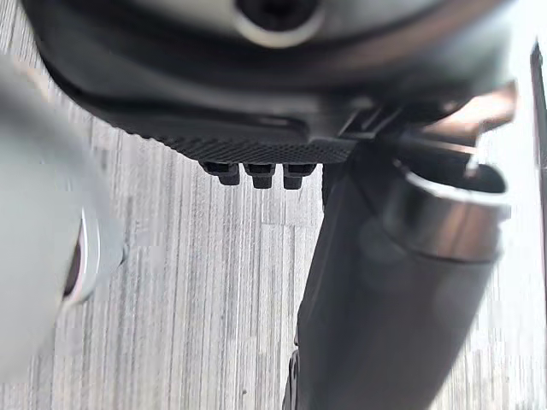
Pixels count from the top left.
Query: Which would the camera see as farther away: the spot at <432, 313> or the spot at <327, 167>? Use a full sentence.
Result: Depth comparison of the spot at <432, 313> and the spot at <327, 167>: the farther is the spot at <327, 167>.
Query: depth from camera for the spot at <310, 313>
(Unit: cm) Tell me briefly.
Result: From the lens, the spot at <310, 313> is about 7.2cm away.
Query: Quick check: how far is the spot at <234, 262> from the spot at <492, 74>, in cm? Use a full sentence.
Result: The straight-line distance between the spot at <234, 262> and the spot at <492, 74> is 58.4cm.
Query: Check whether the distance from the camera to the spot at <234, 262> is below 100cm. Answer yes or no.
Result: Yes
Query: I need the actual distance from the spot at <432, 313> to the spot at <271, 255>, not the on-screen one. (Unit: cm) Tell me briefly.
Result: The spot at <432, 313> and the spot at <271, 255> are 58.6cm apart.
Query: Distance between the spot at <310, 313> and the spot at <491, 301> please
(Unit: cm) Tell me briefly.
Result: The spot at <310, 313> and the spot at <491, 301> are 107.0cm apart.
